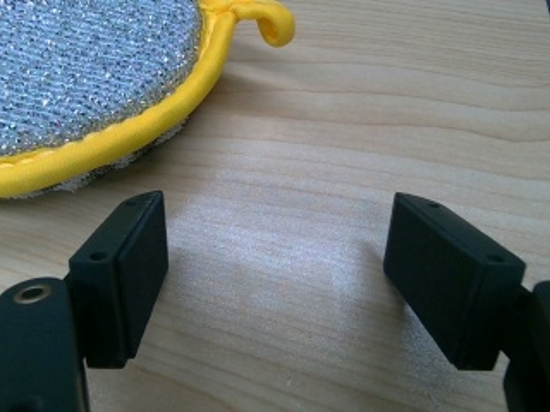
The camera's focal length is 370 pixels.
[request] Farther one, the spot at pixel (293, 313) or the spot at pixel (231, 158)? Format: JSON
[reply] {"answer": "spot at pixel (231, 158)"}
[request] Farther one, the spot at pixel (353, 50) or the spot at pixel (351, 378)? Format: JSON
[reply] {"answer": "spot at pixel (353, 50)"}
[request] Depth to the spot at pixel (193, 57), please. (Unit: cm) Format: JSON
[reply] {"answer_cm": 11.3}
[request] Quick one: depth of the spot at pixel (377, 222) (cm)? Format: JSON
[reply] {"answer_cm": 11.6}
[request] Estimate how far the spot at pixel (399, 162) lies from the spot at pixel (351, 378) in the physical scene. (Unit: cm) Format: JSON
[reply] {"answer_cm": 7.0}
